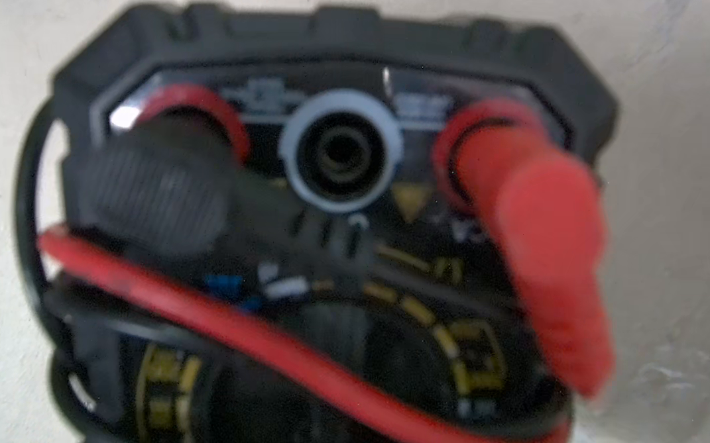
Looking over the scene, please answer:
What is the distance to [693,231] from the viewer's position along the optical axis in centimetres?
15.0

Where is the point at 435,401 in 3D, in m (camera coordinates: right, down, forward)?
(0.011, 0.023, 0.069)

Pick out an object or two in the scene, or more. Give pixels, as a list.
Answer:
- black multimeter [331, 179]

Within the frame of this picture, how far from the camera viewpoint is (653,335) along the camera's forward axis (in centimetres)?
15.4

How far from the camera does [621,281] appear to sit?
0.153 metres

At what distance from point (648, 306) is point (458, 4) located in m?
0.108

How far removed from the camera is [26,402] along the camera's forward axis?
0.594ft

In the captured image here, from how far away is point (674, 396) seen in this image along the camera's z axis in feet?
0.508

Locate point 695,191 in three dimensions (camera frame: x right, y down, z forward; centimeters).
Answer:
(10.4, -1.0, 14.8)

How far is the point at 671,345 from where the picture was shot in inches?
6.04

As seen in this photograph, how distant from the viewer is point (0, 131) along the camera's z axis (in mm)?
172

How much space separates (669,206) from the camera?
15.0 centimetres
